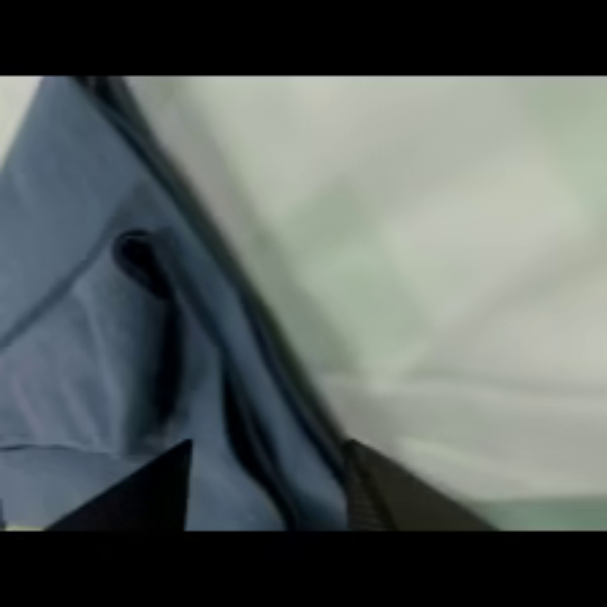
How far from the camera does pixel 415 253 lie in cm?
14.7

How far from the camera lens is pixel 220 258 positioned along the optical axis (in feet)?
0.659

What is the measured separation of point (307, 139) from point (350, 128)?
0.045 feet

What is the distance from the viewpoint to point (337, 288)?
0.169 m

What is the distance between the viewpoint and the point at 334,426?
7.76 inches

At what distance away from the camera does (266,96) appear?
15.7 cm

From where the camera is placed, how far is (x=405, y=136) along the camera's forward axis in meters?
0.136

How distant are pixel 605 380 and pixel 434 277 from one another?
0.137 feet

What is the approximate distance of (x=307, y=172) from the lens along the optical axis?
159mm

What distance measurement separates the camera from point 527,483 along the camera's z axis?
0.507 ft

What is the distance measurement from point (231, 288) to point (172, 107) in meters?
0.058

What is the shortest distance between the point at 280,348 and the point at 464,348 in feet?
0.218

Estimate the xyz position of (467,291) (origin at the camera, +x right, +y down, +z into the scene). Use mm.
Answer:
(46, -10, 142)

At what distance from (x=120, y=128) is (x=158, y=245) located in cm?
4.0

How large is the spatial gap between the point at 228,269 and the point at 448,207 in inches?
3.26

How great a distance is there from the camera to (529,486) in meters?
0.154

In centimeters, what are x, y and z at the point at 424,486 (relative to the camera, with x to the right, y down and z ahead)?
(4.0, 3.7, 15.5)

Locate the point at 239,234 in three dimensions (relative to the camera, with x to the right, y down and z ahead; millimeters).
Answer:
(-7, -31, 189)
